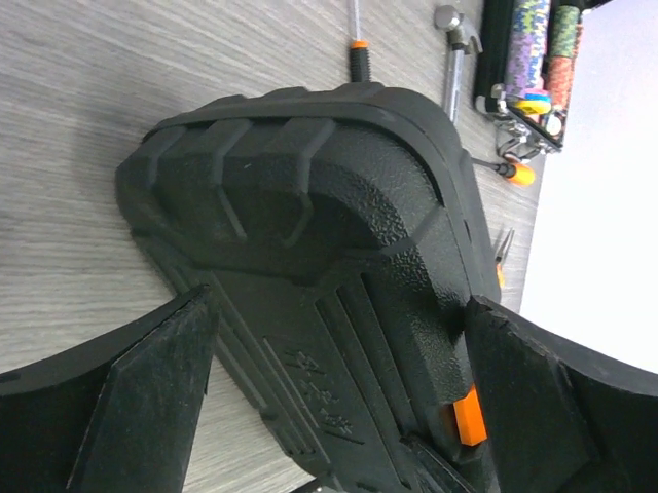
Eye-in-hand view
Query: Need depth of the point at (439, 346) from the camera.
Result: Approx. 14.5 centimeters
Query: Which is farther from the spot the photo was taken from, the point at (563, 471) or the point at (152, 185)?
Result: The point at (152, 185)
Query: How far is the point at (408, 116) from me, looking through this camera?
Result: Approx. 12.7 centimeters
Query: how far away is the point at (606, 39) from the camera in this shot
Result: Approx. 75.0 centimeters
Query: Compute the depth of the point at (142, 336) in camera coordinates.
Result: Approx. 10.0 centimeters
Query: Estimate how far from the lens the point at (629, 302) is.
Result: Approx. 71.0 centimeters
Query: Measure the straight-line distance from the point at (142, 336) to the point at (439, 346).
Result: Approx. 9.1 centimeters
